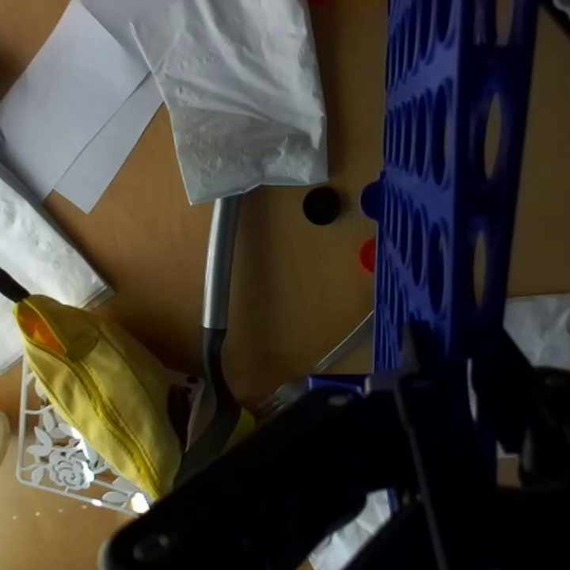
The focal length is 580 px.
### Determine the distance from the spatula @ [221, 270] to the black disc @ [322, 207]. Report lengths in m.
0.098

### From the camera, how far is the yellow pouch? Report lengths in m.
0.481

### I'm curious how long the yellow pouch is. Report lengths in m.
0.179

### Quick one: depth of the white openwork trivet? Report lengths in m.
0.573

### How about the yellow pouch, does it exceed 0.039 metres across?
Yes

